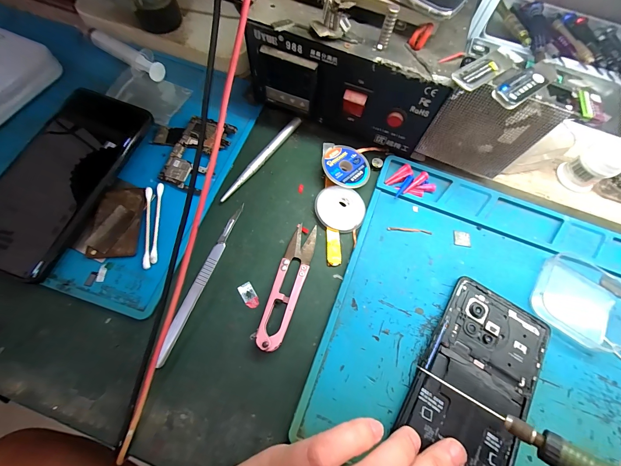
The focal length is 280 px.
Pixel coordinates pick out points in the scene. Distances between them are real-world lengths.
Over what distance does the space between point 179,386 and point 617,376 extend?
0.318 meters

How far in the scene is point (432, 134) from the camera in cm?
24.2

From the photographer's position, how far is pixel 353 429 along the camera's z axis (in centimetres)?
14.8

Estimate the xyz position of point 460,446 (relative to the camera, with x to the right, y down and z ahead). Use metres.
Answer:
(0.092, 0.131, 0.170)

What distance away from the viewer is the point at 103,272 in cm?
21.1

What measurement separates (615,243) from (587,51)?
0.784 ft

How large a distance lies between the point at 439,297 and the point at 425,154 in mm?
134

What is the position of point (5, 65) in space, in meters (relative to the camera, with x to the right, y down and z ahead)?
(-0.279, -0.153, 0.254)

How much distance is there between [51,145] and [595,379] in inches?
19.75

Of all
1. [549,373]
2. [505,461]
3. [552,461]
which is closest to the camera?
[552,461]

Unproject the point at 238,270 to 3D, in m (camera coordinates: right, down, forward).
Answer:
(-0.058, 0.030, 0.222)

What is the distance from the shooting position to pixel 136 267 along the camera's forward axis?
8.44 inches

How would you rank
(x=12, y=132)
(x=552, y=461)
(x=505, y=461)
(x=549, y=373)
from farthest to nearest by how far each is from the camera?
(x=12, y=132) → (x=549, y=373) → (x=505, y=461) → (x=552, y=461)

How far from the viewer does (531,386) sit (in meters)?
0.194

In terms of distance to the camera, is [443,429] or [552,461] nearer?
[552,461]

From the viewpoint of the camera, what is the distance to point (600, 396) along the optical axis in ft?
0.656

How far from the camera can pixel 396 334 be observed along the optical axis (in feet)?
0.686

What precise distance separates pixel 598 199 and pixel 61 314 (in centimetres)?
47.5

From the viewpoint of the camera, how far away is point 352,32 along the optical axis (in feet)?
0.677

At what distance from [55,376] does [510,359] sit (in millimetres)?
316

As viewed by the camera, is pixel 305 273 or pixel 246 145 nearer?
pixel 305 273

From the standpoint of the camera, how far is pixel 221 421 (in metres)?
0.183

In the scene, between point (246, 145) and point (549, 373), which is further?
point (246, 145)
